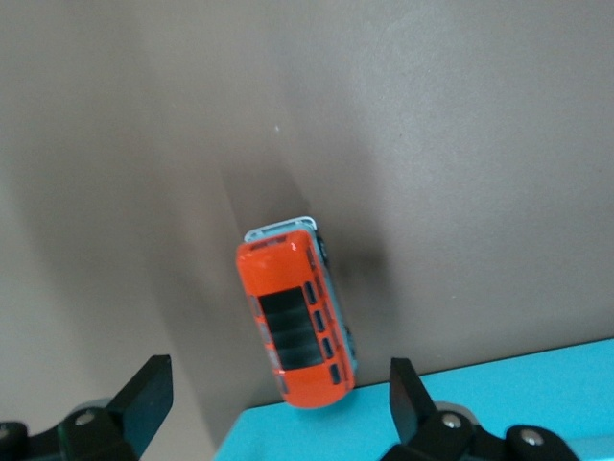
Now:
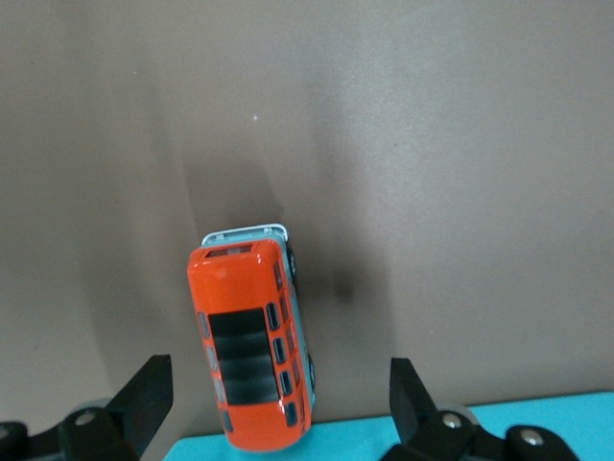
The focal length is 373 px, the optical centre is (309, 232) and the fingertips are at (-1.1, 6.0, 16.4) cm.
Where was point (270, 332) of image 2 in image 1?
[309, 306]
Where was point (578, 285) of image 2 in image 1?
[585, 240]
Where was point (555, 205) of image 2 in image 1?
[555, 169]
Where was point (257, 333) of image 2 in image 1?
[299, 308]
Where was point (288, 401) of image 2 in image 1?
[331, 363]
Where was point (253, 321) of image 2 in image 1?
[294, 298]
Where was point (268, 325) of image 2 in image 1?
[307, 300]
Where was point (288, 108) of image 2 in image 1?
[303, 116]
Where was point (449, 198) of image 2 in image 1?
[454, 175]
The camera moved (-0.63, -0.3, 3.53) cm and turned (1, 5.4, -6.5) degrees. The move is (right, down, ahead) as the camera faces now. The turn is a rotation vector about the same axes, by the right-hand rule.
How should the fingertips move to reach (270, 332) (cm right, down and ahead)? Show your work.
Match in image 1: (309, 306)
Lens distortion: small
Without the rotation = (309, 306) rotated by (-1, -5.4, 6.5) degrees = (265, 311)
Disparity in y = 311 - 332 = -21 px
Pixels from centre = 311 - 232 = 79 px
Depth = (focal length × move down - pixels from centre × move ahead) / disparity = (373 × (-0.3) - 79 × 3.53) / (-21) = (-111.9 - 278.87) / (-21) = -390.77 / (-21) = 18.6 cm
Right of the camera = (x - centre x) × depth / focal length = (270 - 309) × 18.6 / 373 = -1.9 cm
Down from the camera = (y - centre y) × depth / focal length = (332 - 232) × 18.6 / 373 = 5.0 cm
Offset = (right, down, depth) - fingertips = (-1.9, 5.0, 18.6) - (-1.1, 6.0, 16.4) = (-0.8, -1.0, 2.2) cm
Between the fingers? no
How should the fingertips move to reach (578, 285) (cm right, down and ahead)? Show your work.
Match in image 1: (585, 240)
Lens distortion: small
Without the rotation = (585, 240) rotated by (-1, -5.4, 6.5) degrees = (532, 273)
Disparity in x = 532 - 578 = -46 px
Pixels from centre = 532 - 309 = 223 px
Depth = (focal length × move right - pixels from centre × move ahead) / disparity = (373 × (-0.63) - 223 × 3.53) / (-46) = (-234.99 - 787.19) / (-46) = -1022.18 / (-46) = 22.2 cm
Right of the camera ≈ 16.2 cm
Down from the camera ≈ 3.2 cm
Offset = (right, down, depth) - fingertips = (16.2, 3.2, 22.2) - (-1.1, 6.0, 16.4) = (17.3, -2.8, 5.8) cm
Between the fingers? no
